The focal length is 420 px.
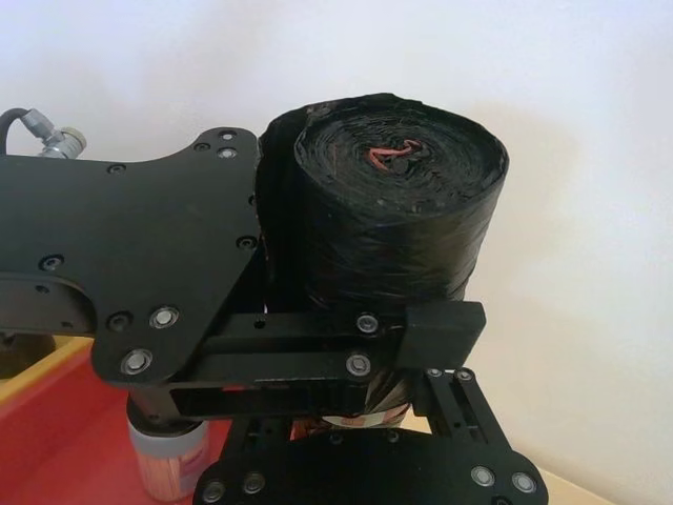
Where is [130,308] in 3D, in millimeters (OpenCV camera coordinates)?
(-41, 11, 83)

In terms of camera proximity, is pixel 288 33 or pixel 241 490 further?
pixel 288 33

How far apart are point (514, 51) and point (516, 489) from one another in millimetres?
189

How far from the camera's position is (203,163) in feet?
0.393

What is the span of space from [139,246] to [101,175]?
0.106ft

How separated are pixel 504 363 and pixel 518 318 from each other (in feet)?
0.128

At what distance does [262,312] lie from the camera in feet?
0.347

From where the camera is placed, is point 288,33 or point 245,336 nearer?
point 245,336

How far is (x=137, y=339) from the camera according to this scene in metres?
0.078

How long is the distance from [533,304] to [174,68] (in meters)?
0.274

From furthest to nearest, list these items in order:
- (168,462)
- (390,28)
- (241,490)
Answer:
(168,462) → (390,28) → (241,490)

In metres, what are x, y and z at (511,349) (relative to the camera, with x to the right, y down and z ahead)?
(0.117, 0.064, 0.271)

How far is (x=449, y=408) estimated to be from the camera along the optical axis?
5.08 inches

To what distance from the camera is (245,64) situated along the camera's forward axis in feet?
0.823

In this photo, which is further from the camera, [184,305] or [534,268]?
[534,268]

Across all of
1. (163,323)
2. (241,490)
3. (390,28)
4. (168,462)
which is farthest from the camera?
(168,462)

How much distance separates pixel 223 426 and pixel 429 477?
275mm

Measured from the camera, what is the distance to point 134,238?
0.097 metres

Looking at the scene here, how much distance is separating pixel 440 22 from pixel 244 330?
18.7 centimetres

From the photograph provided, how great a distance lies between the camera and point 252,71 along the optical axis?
0.823ft

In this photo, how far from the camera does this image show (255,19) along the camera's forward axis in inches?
9.37

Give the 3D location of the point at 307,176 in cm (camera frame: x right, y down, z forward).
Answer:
(-0.6, -1.7, 9.0)

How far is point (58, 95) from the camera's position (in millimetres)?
321
